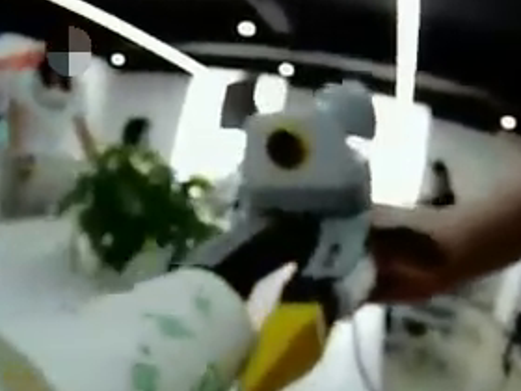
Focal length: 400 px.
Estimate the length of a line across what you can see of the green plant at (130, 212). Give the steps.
Real span ≈ 23.9 cm
Edge pixels: (89, 244), (175, 179)
Apparent span = √((175 − 89)² + (244 − 179)²) = 108 px
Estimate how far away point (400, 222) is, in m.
0.231
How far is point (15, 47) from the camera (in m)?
4.757
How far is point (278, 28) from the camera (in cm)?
410.7
